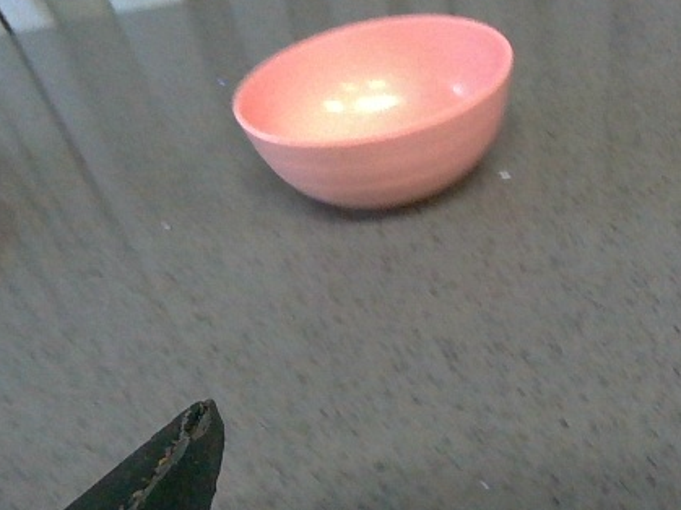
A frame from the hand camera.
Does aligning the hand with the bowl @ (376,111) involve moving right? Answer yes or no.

no

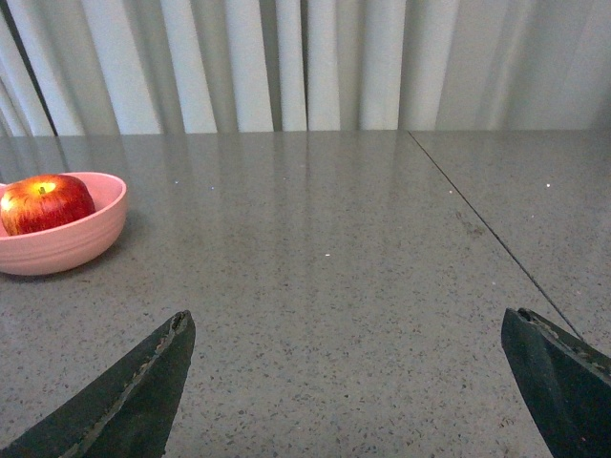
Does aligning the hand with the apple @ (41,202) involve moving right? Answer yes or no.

no

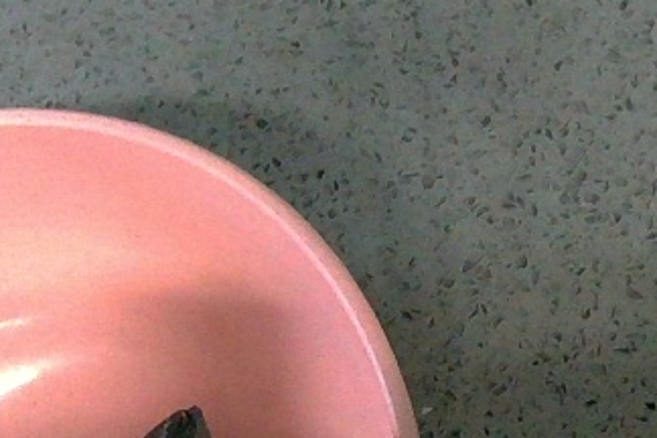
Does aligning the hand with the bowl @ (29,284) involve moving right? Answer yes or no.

no

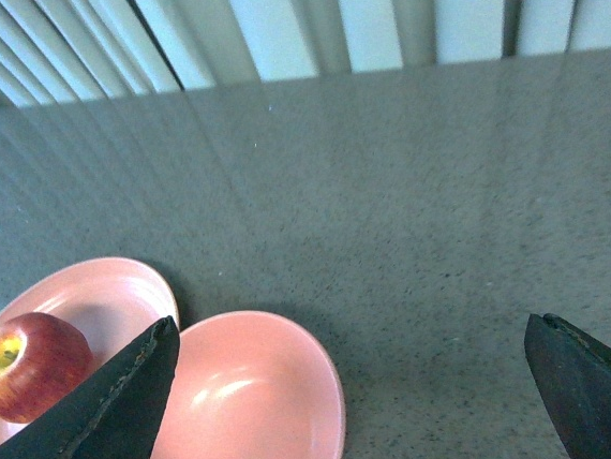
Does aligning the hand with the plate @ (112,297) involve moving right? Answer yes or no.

no

